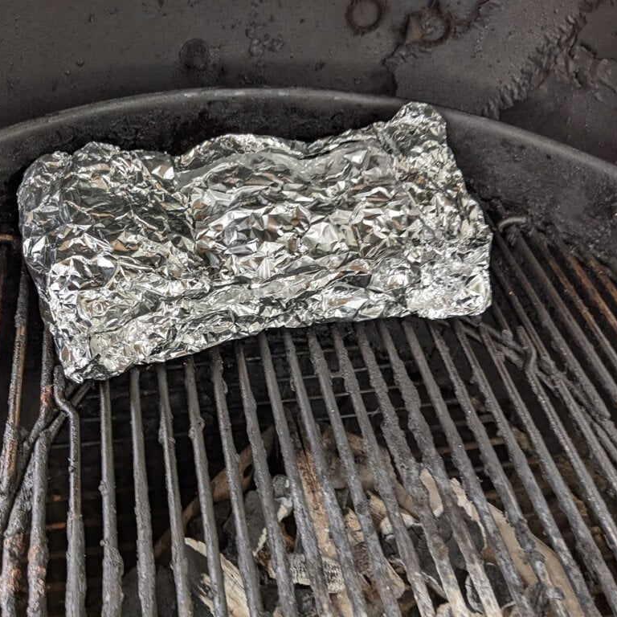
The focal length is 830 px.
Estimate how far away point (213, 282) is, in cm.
56.0
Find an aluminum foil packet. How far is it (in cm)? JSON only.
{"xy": [249, 238], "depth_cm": 56.6}
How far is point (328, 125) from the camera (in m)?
0.672
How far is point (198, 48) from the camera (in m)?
0.659
